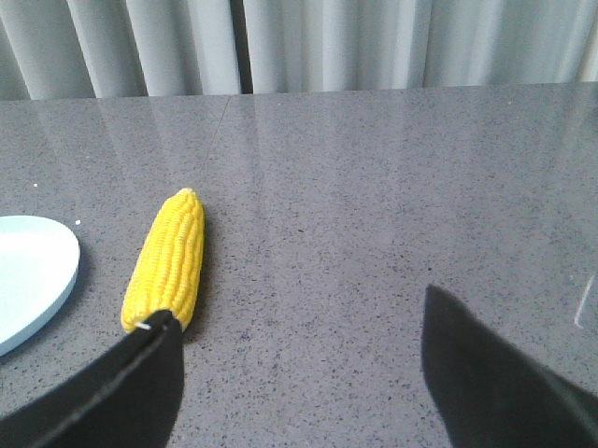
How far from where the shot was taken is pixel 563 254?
1.332 feet

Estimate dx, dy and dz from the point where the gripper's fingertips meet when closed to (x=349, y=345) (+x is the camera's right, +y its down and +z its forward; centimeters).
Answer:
(3.6, 6.5, 22.1)

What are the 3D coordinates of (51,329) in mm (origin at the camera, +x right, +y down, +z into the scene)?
(-192, 91, 365)

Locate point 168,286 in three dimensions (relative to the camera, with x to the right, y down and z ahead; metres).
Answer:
(-0.093, 0.053, 0.336)

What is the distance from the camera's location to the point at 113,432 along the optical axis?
0.08 m

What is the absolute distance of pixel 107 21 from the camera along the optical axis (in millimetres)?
704

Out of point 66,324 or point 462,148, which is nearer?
point 66,324

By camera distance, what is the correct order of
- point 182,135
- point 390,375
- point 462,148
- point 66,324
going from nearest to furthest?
point 390,375, point 66,324, point 462,148, point 182,135

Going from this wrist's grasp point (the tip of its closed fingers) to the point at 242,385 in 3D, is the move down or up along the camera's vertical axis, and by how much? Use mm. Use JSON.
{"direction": "down", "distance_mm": 86}

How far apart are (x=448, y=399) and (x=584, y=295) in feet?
1.08

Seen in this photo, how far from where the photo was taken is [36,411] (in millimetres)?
72

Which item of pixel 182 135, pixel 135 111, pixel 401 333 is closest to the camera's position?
pixel 401 333

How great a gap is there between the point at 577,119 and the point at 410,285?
405 mm

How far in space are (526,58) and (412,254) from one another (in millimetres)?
496

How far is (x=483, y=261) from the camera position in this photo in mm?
403

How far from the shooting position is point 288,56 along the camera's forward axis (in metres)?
0.73

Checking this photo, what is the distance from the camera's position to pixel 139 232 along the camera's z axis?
0.46 m

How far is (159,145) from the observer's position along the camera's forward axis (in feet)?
2.01

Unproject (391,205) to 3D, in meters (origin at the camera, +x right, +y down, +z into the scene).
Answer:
(0.099, -0.008, 0.477)

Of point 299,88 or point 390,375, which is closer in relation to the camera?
point 390,375

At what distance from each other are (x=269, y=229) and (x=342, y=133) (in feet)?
0.73

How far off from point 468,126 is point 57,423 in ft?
2.05

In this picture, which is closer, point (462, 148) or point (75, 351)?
point (75, 351)

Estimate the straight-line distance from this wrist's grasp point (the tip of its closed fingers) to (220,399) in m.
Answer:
0.22

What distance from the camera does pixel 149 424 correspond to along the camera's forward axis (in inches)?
3.70

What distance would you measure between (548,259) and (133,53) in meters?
0.66

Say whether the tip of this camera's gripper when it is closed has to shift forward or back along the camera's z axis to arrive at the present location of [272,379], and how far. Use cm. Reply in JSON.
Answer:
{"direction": "forward", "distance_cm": 20.2}
